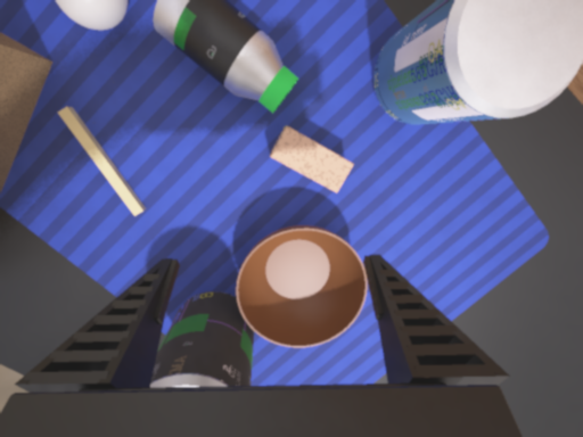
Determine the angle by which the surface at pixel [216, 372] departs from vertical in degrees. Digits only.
0
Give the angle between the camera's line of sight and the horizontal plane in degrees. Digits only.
74
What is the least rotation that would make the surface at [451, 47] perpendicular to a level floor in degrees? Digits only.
46
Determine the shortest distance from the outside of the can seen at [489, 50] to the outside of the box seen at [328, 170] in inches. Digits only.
2.0
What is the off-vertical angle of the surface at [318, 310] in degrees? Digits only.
40
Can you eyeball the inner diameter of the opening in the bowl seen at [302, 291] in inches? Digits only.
4.0
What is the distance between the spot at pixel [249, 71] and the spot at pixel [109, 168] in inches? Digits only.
5.4
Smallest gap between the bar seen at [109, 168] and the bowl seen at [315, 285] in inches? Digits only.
3.7
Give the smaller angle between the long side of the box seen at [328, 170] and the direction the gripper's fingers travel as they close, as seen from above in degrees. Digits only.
30
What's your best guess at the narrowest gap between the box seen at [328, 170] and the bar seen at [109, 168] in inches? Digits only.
4.5
